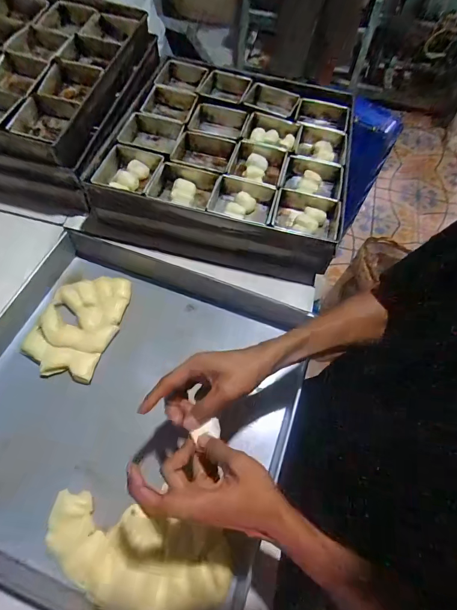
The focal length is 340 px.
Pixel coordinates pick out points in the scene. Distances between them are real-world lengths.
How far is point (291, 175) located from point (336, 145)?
134 mm

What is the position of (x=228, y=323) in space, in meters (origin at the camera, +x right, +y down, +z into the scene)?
(0.001, 0.033, 0.595)

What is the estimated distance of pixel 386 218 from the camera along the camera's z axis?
6.146 feet

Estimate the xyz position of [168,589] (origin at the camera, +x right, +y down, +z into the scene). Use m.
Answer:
(-0.070, 0.332, 0.400)

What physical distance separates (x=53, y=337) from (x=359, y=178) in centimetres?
141.5

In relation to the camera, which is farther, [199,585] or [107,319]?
[107,319]

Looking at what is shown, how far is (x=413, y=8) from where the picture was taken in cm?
131.7

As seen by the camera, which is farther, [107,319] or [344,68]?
[344,68]

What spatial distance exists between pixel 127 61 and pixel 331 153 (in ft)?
1.687

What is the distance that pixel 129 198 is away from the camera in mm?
575

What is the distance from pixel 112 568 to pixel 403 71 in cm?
233.6

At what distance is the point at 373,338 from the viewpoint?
41.5cm

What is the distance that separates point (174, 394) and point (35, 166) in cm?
49.7

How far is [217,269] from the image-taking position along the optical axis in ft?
2.086

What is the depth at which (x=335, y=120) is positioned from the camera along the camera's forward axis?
0.760 meters

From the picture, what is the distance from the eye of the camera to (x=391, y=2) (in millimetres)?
1149

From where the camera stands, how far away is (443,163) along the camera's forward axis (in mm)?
2099

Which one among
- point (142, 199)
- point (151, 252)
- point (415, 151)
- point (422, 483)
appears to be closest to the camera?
point (422, 483)

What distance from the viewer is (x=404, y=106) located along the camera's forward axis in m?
1.978

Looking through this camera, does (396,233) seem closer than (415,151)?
Yes

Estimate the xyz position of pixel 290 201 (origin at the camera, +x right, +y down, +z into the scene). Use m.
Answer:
(0.111, -0.186, 0.618)

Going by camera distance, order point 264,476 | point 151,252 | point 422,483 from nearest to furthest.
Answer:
1. point 264,476
2. point 422,483
3. point 151,252

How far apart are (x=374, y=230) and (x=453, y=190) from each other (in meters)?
0.623
